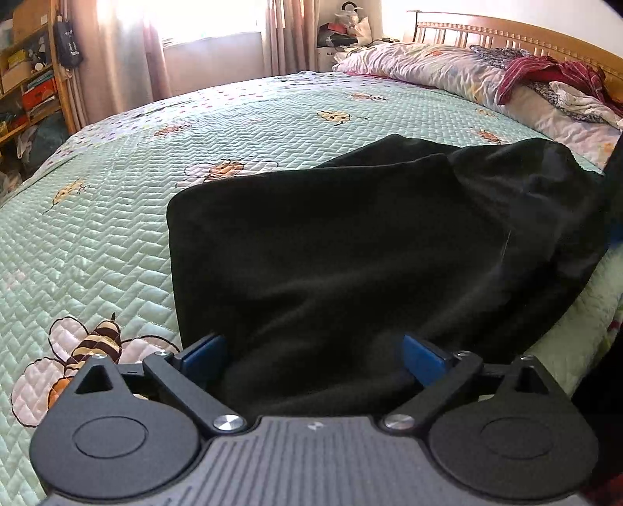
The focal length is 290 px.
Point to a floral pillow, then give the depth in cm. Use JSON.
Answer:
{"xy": [447, 74], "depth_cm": 90.9}

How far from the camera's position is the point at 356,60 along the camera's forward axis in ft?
4.590

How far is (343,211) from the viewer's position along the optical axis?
0.719ft

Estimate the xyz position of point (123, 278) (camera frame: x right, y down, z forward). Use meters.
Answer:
(-0.172, 0.010, 0.218)

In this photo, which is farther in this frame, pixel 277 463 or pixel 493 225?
pixel 493 225

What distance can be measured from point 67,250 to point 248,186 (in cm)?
25.6

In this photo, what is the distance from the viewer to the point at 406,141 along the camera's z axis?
35.3 centimetres

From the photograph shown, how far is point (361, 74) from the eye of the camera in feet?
4.515

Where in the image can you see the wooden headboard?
(506, 35)

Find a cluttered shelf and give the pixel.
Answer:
(27, 79)

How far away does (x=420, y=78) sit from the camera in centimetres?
104.4

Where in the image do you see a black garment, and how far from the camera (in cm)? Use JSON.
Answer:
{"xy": [331, 241], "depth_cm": 20.2}

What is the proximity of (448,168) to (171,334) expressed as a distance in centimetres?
29.3

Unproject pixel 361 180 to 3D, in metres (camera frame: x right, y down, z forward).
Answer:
(0.039, -0.073, 0.235)

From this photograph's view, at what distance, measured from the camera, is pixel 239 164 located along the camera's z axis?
380 millimetres

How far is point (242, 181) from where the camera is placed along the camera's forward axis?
0.674 ft

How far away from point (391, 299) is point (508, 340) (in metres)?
0.082

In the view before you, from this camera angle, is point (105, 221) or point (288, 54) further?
point (288, 54)

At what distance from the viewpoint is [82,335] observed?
169 mm

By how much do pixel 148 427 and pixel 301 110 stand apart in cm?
71.5

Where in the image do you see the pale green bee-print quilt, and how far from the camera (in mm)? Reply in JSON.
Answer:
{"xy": [116, 233], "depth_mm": 273}

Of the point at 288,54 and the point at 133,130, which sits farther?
the point at 288,54
